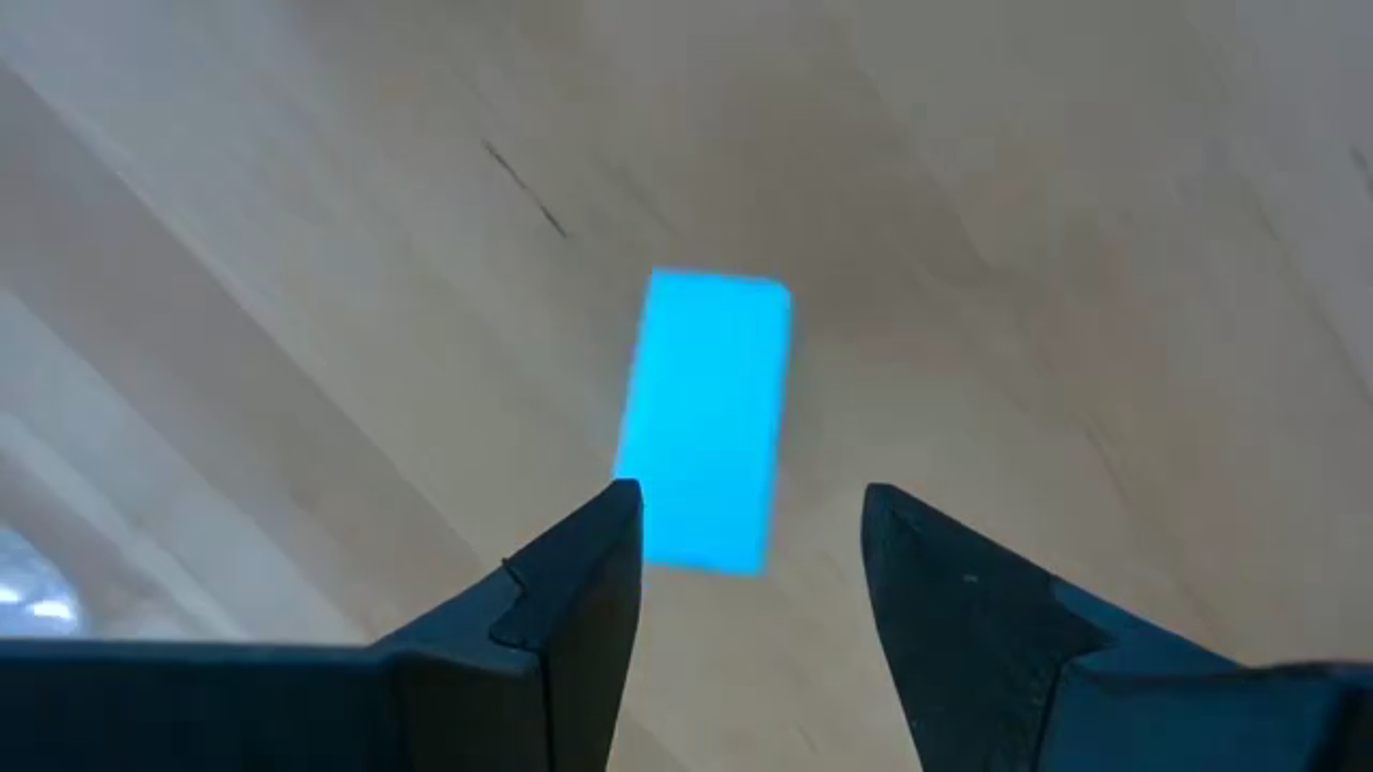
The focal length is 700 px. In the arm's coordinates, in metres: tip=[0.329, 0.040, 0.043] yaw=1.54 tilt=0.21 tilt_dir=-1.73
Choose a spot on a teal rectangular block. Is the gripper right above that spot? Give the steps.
Teal rectangular block: at (704, 419)
Going straight down, the gripper lands at: (772, 460)
Error right in the picture ~ -0.014 m
Error up in the picture ~ 0.007 m
Picture right, in the arm's axes = (cos(yaw), sin(yaw)) = (cos(1.54), sin(1.54)) = (0.031, 1.000)
Picture up, in the arm's axes = (-sin(yaw), cos(yaw)) = (-1.000, 0.031)
Move = error right * picture right + error up * picture up = -0.014 * (0.031, 1.000) + 0.007 * (-1.000, 0.031) = (-0.007, -0.014) m
New position = tip + move = (0.329, 0.040) + (-0.007, -0.014) = (0.322, 0.026) m
Distance to move = sqrt((-0.007)**2 + (-0.014)**2) = 0.016 m
Lined up (within 0.02 m)? 0.016 < 0.02, so yes
